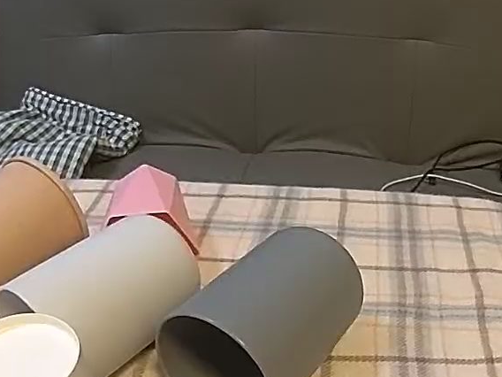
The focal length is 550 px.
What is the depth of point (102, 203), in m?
0.46
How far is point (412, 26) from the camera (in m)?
0.86
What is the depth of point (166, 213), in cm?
32.4
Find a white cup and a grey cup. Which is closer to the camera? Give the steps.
White cup: at (101, 288), depth ≈ 26.8 cm
Grey cup: at (260, 327), depth ≈ 23.6 cm
Comparison: 23.6 < 26.8
Answer: grey cup
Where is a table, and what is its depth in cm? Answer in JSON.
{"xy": [445, 376], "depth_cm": 28.8}
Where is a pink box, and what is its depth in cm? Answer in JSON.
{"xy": [149, 203], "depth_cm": 33.3}
